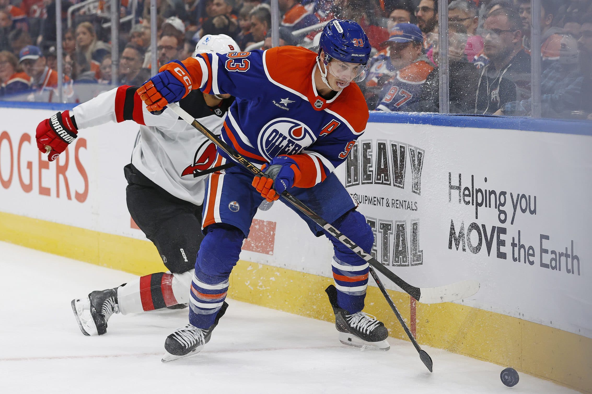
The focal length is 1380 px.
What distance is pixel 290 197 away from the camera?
478 cm

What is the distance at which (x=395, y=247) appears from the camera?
218 inches

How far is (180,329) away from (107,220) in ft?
11.2

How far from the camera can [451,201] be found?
5.17 metres

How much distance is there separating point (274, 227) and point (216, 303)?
166cm

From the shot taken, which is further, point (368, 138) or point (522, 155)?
point (368, 138)

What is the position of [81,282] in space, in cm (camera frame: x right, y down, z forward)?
(-116, 46, 750)

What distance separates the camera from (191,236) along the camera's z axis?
18.4 feet

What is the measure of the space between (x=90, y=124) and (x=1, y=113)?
4220 millimetres

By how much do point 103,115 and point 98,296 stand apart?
0.74 metres

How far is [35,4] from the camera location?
9602 millimetres

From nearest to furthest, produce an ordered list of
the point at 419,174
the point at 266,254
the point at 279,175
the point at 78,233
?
the point at 279,175 < the point at 419,174 < the point at 266,254 < the point at 78,233

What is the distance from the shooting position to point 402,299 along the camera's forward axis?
217 inches

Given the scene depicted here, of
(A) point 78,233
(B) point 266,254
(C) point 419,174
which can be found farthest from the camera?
(A) point 78,233

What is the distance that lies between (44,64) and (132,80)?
139 centimetres

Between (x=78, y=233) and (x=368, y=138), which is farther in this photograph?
(x=78, y=233)

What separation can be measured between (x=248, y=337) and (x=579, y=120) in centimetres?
197

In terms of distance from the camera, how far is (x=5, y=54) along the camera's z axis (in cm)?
1033

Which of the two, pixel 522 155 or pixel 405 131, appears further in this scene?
pixel 405 131

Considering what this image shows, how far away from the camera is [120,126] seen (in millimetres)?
7937

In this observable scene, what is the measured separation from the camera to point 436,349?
5242mm

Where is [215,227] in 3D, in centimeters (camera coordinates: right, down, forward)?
(-28, 11, 480)

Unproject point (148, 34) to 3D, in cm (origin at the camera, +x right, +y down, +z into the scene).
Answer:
(-87, -96, 815)
